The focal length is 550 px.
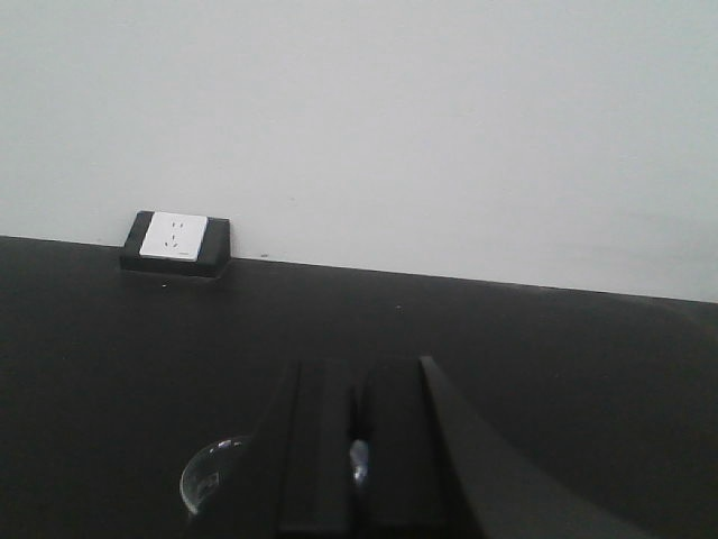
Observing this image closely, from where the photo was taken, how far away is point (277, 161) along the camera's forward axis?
0.84 metres

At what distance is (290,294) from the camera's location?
2.618ft

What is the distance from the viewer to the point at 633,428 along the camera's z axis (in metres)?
0.59

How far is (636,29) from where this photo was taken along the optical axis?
763 mm

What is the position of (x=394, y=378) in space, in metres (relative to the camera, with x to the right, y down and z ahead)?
(0.007, 0.024, 0.107)

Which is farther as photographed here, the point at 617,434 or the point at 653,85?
the point at 653,85

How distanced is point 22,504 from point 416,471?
0.46 metres

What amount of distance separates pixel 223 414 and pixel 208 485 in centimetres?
16.9

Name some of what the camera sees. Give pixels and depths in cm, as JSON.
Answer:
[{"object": "black bench", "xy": [562, 372], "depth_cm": 67.4}, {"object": "socket", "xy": [177, 239], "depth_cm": 84.1}]

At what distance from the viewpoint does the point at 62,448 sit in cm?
48.3

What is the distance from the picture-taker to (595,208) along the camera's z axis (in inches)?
33.84

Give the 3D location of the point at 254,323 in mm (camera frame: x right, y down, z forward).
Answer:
(-134, 92, 712)

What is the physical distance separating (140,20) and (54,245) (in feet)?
1.23

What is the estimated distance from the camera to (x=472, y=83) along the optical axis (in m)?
0.80

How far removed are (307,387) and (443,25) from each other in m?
0.76

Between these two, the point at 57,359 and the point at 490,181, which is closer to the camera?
the point at 57,359

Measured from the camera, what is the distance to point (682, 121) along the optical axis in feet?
2.64

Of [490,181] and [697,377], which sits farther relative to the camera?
[490,181]
